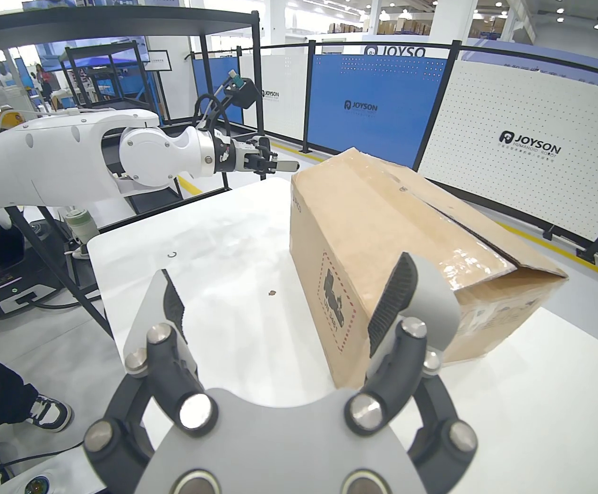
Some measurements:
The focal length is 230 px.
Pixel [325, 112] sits 2698mm from the camera.
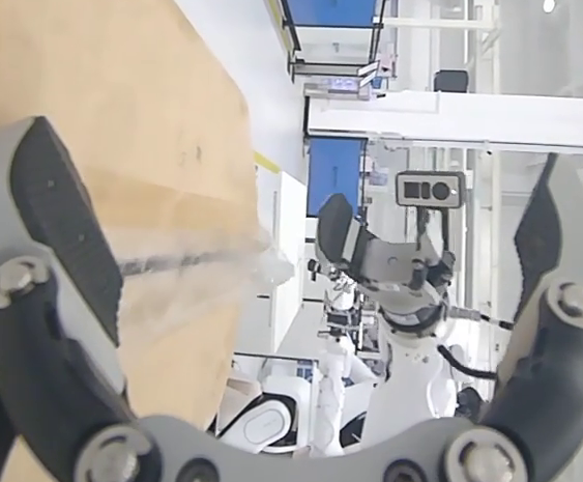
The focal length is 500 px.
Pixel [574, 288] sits 82mm from the camera.
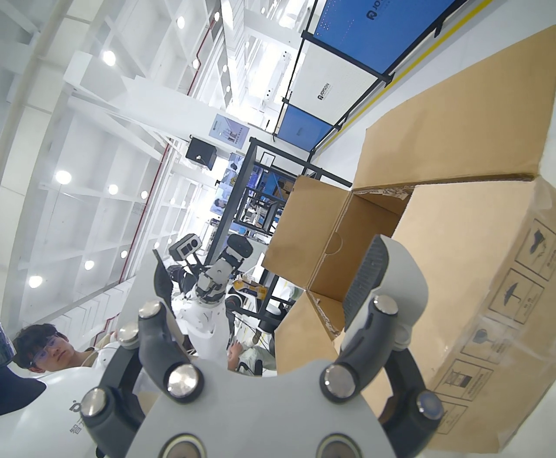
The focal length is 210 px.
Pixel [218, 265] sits 430mm from the camera.
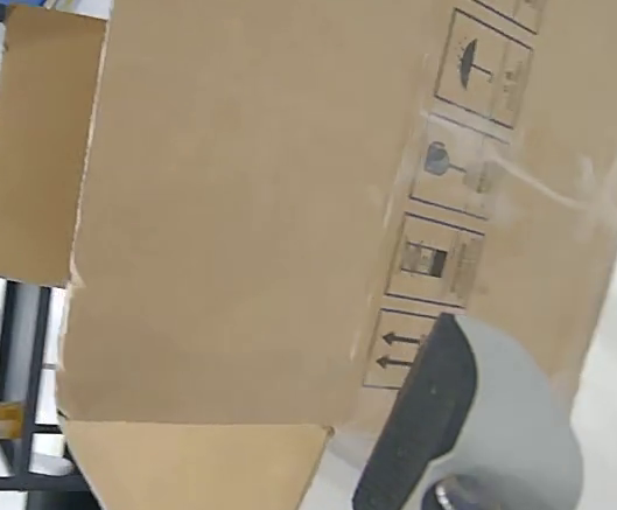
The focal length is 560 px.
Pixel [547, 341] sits 312mm from the camera.
